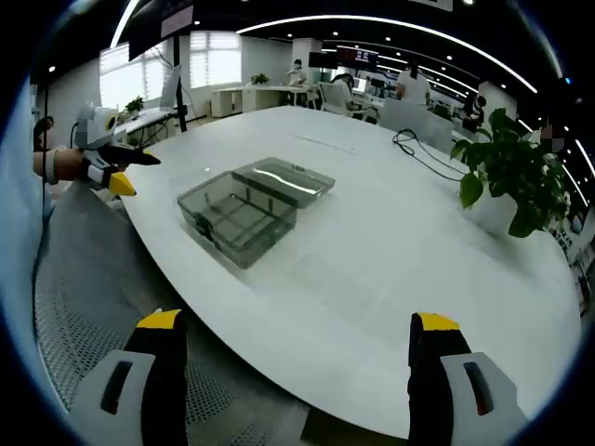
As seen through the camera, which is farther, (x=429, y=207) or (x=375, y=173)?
(x=375, y=173)

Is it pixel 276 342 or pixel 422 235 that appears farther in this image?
pixel 422 235

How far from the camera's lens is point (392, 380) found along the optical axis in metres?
0.143

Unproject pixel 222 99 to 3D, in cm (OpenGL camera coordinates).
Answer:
(-180.4, 305.3, -373.0)

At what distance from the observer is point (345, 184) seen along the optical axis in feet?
1.793

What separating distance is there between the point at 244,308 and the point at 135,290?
23.3cm

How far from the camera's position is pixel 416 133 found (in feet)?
3.021

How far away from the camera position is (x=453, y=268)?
250 mm

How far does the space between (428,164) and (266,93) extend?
4012mm

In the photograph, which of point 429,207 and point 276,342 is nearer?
point 276,342

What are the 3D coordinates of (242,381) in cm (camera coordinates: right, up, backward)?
(-6.2, -17.0, -16.2)

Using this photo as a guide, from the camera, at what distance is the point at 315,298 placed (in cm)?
25.1

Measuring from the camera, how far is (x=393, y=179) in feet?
1.835

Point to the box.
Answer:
[236, 217]

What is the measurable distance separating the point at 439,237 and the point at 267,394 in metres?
0.386

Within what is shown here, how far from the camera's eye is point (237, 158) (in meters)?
0.605

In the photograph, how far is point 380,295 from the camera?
0.789 ft

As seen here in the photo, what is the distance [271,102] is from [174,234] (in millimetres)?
4346
